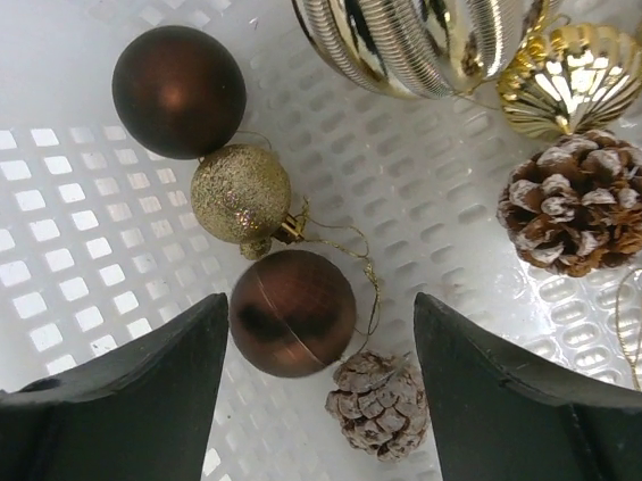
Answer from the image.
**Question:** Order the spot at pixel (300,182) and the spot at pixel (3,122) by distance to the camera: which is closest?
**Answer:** the spot at pixel (3,122)

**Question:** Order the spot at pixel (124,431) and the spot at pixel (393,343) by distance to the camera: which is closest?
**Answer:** the spot at pixel (124,431)

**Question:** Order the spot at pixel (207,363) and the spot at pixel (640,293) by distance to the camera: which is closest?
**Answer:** the spot at pixel (207,363)

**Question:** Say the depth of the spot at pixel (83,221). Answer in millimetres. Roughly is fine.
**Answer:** 151 mm

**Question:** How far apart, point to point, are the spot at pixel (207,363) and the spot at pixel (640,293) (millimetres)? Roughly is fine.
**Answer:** 148 mm

